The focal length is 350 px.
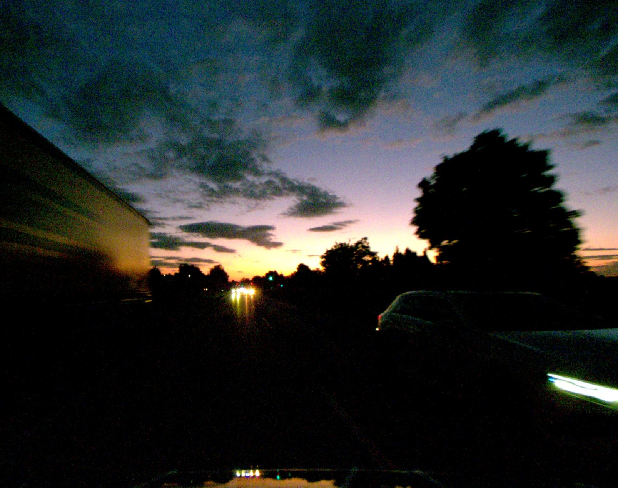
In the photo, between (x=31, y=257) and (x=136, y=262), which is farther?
(x=136, y=262)

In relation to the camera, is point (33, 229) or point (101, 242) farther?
point (101, 242)

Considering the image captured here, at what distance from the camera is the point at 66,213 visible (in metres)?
5.70

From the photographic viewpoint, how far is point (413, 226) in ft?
115

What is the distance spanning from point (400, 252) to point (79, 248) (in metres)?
64.9

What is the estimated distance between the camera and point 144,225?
10901 millimetres

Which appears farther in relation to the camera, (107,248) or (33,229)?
(107,248)

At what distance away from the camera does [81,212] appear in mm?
6317

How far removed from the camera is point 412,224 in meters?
35.0

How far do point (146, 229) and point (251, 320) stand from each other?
290 inches

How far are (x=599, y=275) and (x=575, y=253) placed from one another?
5652 centimetres

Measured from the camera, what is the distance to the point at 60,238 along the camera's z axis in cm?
546

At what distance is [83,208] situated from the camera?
639cm

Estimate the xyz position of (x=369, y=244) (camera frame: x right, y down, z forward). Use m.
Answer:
(10.60, 0.25, 67.33)

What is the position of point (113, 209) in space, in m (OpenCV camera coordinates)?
(-4.83, -0.90, 8.16)

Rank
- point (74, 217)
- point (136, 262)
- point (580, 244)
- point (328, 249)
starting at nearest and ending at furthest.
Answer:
point (74, 217) < point (136, 262) < point (580, 244) < point (328, 249)

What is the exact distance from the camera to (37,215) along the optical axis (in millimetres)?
4820

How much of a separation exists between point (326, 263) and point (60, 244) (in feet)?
241

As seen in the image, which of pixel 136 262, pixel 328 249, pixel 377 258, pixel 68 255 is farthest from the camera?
pixel 328 249

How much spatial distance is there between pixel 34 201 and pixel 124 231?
4336 millimetres

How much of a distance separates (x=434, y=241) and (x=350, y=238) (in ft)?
115

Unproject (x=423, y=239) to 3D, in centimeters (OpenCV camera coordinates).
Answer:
(1079, -30, 3727)

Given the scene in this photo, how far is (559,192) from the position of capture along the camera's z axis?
29.7 m
